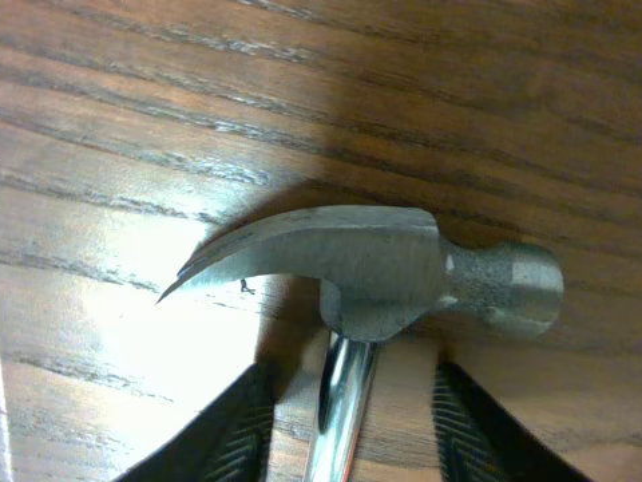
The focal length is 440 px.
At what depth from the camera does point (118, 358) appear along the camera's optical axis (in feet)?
0.321

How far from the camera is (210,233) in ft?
0.279

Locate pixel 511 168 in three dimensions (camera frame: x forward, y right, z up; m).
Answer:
(0.076, 0.034, 0.013)

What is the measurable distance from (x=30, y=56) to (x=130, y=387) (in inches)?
2.72

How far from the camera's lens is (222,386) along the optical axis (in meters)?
0.099

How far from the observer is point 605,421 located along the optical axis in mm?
96

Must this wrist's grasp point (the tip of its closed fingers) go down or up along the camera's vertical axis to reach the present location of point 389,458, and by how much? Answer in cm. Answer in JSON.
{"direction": "down", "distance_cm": 1.8}

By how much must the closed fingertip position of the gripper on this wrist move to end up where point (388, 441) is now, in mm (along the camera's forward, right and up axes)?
(8, 10, -13)

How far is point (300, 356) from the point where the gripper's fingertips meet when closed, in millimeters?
14

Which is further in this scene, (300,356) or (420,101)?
(300,356)

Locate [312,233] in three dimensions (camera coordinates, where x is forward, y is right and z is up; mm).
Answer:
(71, -1, 1)

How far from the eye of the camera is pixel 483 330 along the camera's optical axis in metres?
0.089

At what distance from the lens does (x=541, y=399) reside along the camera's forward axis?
95mm

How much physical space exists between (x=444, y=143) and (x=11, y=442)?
122mm

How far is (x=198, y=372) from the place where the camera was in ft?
0.322

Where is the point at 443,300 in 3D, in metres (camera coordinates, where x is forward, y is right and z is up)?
(0.071, 0.020, -0.010)

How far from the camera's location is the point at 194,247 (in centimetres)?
8.6

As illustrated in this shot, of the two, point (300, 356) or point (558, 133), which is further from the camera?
point (300, 356)

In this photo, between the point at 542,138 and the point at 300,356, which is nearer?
the point at 542,138

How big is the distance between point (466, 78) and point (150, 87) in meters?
0.053

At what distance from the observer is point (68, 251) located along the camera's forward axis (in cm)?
8.9

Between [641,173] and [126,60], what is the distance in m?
0.092

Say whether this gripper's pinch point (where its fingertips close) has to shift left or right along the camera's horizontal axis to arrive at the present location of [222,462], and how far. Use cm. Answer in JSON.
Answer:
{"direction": "left", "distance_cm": 2.1}

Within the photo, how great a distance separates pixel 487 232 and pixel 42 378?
4.02 inches
